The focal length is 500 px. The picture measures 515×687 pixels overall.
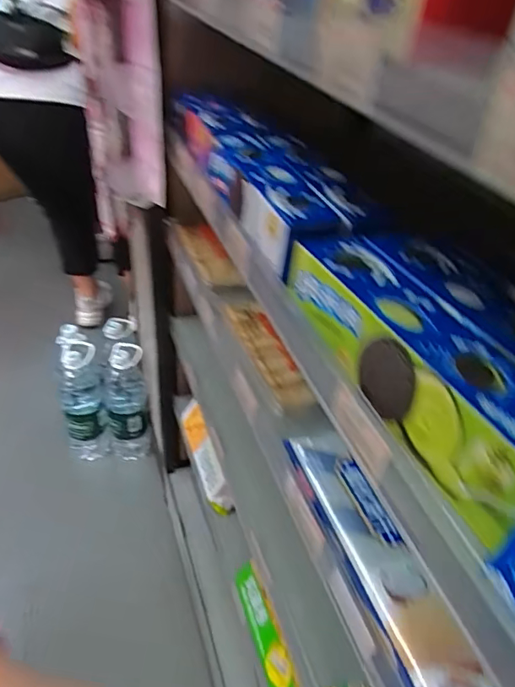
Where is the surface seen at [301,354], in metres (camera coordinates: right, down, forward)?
(0.031, 0.007, 0.349)

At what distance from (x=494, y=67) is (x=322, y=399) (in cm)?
20.3

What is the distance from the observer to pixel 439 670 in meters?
0.288

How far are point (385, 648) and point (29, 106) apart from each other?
3.948 ft

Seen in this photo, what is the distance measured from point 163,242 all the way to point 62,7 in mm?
621

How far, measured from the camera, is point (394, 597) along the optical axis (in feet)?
1.048

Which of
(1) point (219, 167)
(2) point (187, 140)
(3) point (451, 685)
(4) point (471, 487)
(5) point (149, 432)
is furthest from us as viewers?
(5) point (149, 432)

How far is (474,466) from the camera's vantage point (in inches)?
9.15

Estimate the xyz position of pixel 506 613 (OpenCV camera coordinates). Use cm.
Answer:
(10.3, 11.2, 20.8)

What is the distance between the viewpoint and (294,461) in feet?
1.372

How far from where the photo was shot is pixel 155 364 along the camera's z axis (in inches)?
48.14

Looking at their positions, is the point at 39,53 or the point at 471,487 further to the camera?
the point at 39,53

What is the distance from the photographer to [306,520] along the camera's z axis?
40.5cm

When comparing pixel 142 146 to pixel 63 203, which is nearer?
pixel 142 146

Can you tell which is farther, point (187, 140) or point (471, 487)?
point (187, 140)

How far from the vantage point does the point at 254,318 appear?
57.8 centimetres

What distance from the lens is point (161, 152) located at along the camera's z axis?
64.5 centimetres

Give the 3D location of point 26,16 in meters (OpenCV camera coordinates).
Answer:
(-0.493, -0.698, 1.070)

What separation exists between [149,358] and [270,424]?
30.86 inches

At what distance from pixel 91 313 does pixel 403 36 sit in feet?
5.224

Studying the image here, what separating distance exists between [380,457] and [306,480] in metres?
0.140

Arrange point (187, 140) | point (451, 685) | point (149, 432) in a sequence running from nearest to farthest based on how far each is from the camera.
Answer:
point (451, 685) → point (187, 140) → point (149, 432)

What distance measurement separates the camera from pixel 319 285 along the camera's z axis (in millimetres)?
326
